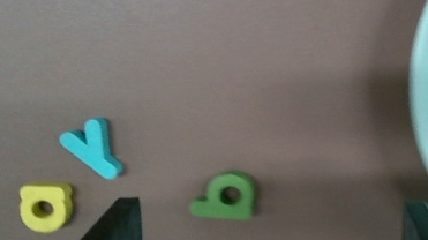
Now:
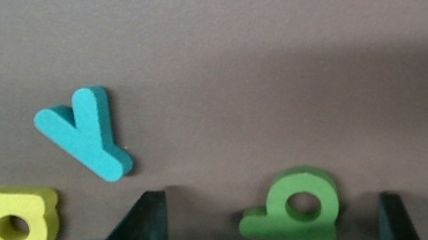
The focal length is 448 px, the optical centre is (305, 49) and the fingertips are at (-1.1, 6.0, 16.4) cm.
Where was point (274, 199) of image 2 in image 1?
[212, 191]
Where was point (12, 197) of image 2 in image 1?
[42, 189]
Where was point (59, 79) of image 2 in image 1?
[75, 111]
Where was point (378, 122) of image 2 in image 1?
[277, 139]
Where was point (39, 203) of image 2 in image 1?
[61, 193]
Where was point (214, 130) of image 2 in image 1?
[174, 146]
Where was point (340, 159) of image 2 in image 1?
[253, 162]
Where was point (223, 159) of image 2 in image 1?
[180, 165]
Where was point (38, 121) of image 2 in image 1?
[62, 140]
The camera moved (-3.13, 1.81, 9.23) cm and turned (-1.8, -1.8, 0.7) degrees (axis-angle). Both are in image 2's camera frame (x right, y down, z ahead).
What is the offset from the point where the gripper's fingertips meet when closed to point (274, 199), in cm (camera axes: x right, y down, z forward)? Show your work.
Same point in image 1: (212, 191)
Lens distortion: small
Without the rotation = (212, 191) rotated by (1.8, 1.8, -0.7) degrees = (229, 176)
Parallax in x = 229 - 274 = -45 px
Pixels from centre = 229 - 305 = -76 px
Depth = (focal length * move right - pixels from centre * move ahead) / parallax = (448 * (-3.13) - (-76) * 9.23) / (-45) = (-1402.24 - (-701.48)) / (-45) = -700.76 / (-45) = 15.6 cm
Right of the camera = (x - centre x) * depth / focal length = (274 - 305) * 15.6 / 448 = -1.1 cm
Down from the camera = (y - centre y) * depth / focal length = (199 - 49) * 15.6 / 448 = 5.2 cm
From the fingertips = (right, down, depth) - fingertips = (-1.1, 5.2, 15.6) - (-1.1, 6.0, 16.4) = (0.0, -0.8, -0.8) cm
Would the fingertips close on that exact spot? yes
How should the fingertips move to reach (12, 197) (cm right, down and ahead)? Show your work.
Same point in image 1: (42, 189)
Lens distortion: small
Without the rotation = (42, 189) rotated by (1.8, 1.8, -0.7) degrees = (64, 174)
Parallax in x = 64 - 12 = 52 px
Pixels from centre = 64 - 305 = -241 px
Depth = (focal length * move right - pixels from centre * move ahead) / parallax = (448 * (-3.13) - (-241) * 9.23) / 52 = (-1402.24 - (-2224.43)) / 52 = 822.19 / 52 = 15.8 cm
Right of the camera: about -10.5 cm
Down from the camera: about 5.3 cm
From the fingertips = (right, down, depth) - fingertips = (-10.5, 5.3, 15.8) - (-1.1, 6.0, 16.4) = (-9.4, -0.7, -0.6) cm
Would the fingertips close on that exact spot? no
